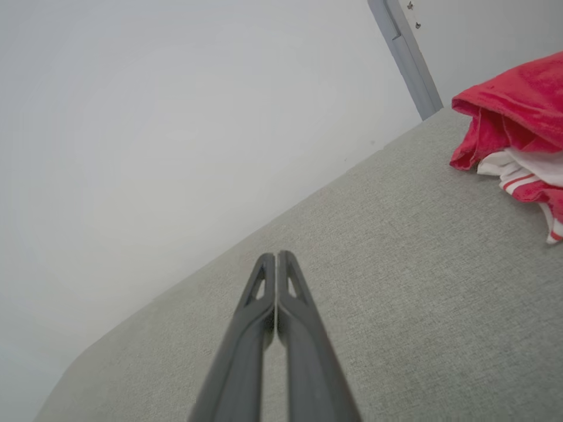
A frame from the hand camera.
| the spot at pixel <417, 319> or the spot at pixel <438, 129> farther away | the spot at pixel <438, 129> |
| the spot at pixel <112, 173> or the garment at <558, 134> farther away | the spot at pixel <112, 173> |
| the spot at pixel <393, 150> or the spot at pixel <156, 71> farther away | the spot at pixel <156, 71> |
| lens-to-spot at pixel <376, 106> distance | 58 centimetres |
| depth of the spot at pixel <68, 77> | 52 centimetres |
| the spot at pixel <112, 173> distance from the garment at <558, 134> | 68 centimetres |
